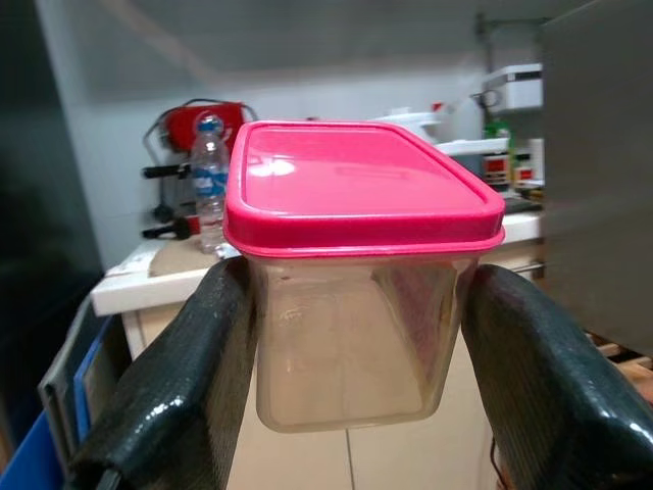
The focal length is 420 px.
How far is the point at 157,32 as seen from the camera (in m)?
0.962

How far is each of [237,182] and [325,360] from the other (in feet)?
0.167

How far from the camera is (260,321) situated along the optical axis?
97 millimetres

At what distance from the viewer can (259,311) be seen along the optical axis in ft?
0.312

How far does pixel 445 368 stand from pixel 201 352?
74 mm

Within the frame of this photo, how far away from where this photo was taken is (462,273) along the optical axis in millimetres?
94

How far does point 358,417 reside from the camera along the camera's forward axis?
0.121 metres

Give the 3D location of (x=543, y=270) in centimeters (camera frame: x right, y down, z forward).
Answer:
(39.2, 4.4, 76.6)

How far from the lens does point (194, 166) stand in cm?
68.7

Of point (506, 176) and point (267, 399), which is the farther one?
point (506, 176)

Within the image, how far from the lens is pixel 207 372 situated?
0.060 meters

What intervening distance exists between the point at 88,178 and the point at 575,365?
1.137 meters

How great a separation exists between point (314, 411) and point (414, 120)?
36.22 inches

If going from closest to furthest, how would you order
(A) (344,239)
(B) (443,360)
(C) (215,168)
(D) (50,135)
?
1. (A) (344,239)
2. (B) (443,360)
3. (C) (215,168)
4. (D) (50,135)

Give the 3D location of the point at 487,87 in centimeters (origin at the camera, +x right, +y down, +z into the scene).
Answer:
(45.4, -46.0, 120.2)

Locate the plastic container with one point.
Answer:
(357, 276)

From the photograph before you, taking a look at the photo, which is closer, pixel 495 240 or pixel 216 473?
pixel 216 473

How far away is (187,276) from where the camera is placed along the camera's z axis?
1.976ft
